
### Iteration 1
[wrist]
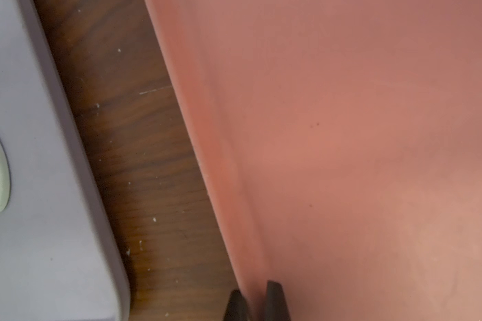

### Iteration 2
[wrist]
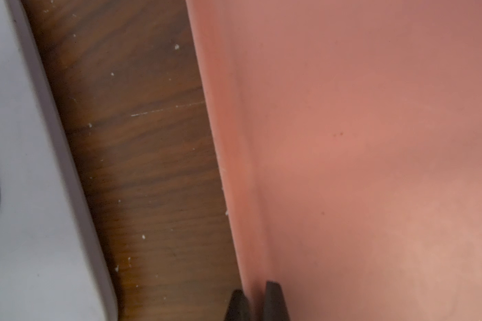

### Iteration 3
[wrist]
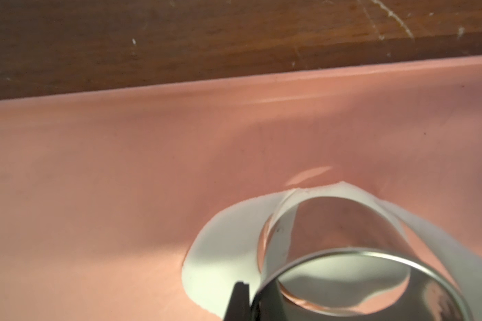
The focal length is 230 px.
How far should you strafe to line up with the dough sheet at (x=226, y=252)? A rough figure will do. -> Left: 7 millimeters
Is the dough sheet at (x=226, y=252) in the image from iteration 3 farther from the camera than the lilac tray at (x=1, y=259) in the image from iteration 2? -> No
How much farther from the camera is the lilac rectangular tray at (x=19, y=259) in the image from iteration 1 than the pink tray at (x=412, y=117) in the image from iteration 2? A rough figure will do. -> 89 millimeters
